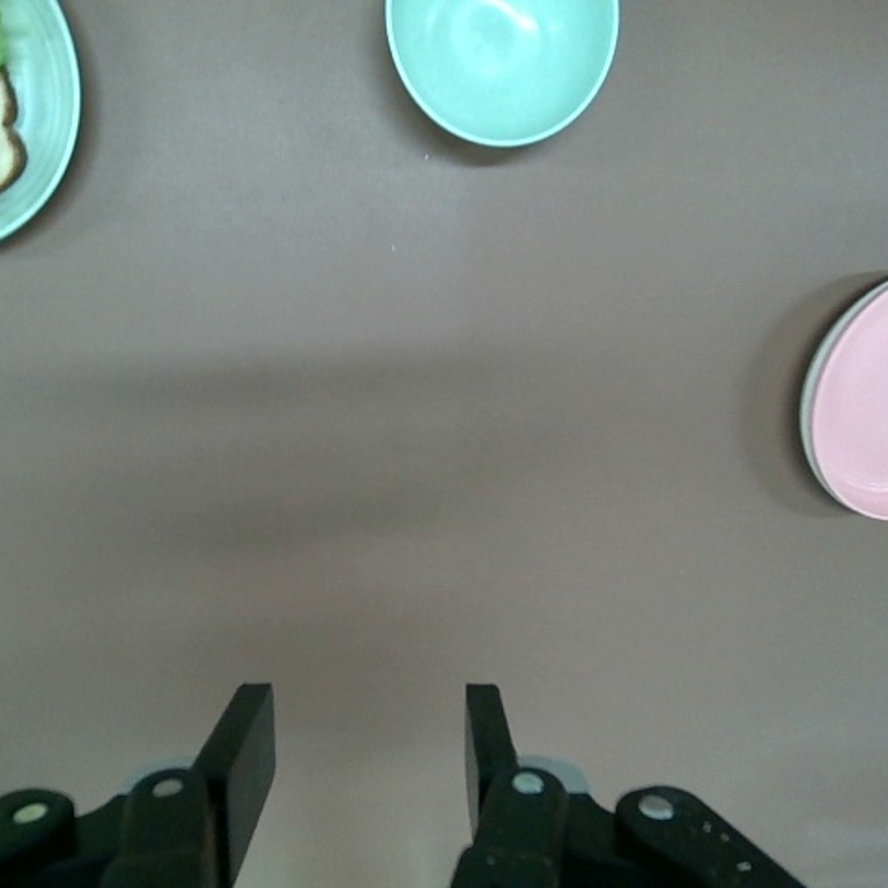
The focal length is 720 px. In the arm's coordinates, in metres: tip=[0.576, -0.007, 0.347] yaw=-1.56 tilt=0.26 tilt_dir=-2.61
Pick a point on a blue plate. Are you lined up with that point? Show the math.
Blue plate: at (504, 73)
Where the gripper would land: (328, 386)
Gap right in the image ≈ 0.120 m
Gap up in the image ≈ 0.195 m
Image right, in the arm's axes = (cos(yaw), sin(yaw)) = (cos(-1.56), sin(-1.56)) = (0.011, -1.000)
Image up, in the arm's axes = (-sin(yaw), cos(yaw)) = (1.000, 0.011)
Move = gap right × image right + gap up × image up = 0.120 × (0.011, -1.000) + 0.195 × (1.000, 0.011) = (0.196, -0.118) m
Target = tip + move = (0.576, -0.007) + (0.196, -0.118) = (0.772, -0.125) m
Length of the move = √(0.196² + (-0.118)²) = 0.229 m
Lined up (within 0.02 m)? 0.229 ≥ 0.02, so no
